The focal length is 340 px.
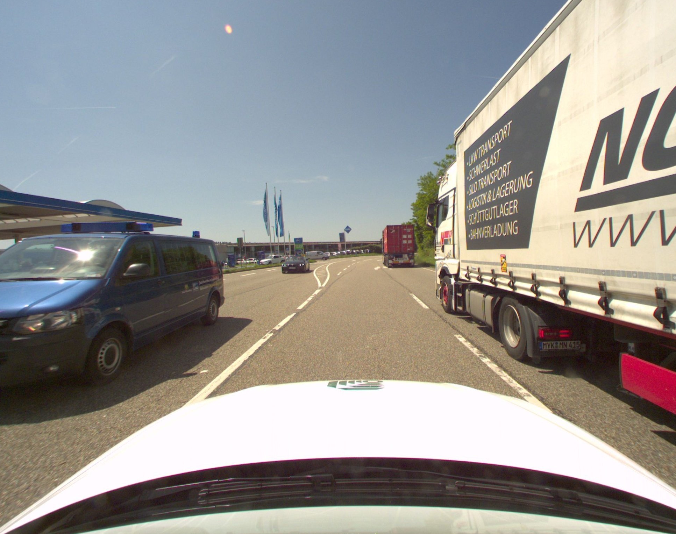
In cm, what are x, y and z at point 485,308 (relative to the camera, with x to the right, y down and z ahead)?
(246, 67, 555)

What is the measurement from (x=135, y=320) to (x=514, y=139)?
18.5 feet

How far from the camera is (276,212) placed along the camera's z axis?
43722 mm

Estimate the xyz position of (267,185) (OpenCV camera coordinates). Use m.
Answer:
(-8.46, -9.75, 41.17)

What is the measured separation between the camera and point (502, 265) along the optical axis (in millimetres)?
4850

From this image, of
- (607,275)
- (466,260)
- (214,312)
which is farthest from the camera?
(214,312)

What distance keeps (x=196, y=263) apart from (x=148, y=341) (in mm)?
2372

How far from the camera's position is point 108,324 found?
173 inches

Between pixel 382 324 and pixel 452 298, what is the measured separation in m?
1.79

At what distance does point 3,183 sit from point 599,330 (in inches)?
1030

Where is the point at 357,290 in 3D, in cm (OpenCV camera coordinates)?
(86, 93, 1402)

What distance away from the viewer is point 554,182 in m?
3.31

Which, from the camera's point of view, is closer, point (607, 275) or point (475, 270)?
point (607, 275)

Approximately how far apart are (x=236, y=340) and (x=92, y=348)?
88.7 inches

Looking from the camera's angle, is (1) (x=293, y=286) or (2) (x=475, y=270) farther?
(1) (x=293, y=286)

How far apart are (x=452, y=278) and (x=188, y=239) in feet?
18.8

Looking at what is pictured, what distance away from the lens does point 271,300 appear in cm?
1130

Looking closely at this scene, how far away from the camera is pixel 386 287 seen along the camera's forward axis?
48.3 ft

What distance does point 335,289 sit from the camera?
14609 mm

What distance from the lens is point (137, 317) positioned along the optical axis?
4.95 meters

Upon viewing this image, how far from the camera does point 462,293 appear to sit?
7164mm

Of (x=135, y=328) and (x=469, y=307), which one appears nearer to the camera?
(x=135, y=328)

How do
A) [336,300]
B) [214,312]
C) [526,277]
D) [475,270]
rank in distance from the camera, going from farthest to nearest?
1. [336,300]
2. [214,312]
3. [475,270]
4. [526,277]
